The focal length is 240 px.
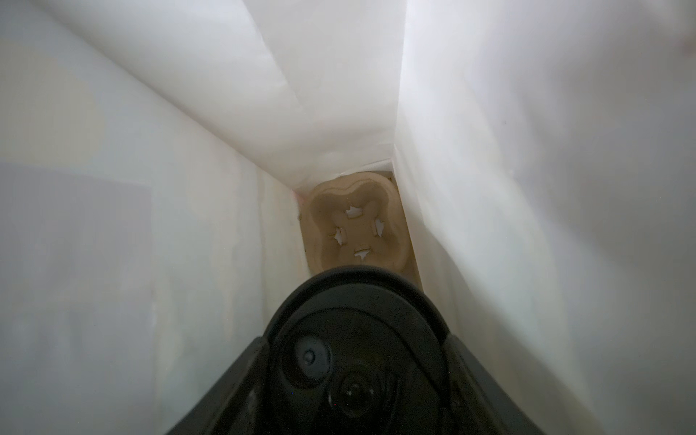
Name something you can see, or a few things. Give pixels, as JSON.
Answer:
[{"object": "black-lidded paper takeout coffee cup", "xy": [357, 312]}]

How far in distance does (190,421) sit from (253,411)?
1.9cm

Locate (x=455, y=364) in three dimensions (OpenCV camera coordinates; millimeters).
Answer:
(30, 44, 74)

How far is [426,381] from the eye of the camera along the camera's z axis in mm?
75

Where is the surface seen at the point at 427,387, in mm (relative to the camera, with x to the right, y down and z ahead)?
(22, 51, 75)

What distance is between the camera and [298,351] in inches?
3.17

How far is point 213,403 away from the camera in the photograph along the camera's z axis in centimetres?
6.1

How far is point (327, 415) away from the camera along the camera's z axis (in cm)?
7.4

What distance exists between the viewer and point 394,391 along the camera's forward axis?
0.07 metres

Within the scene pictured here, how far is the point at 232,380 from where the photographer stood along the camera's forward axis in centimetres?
6.7

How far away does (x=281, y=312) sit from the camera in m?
0.09

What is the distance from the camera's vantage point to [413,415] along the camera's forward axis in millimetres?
73
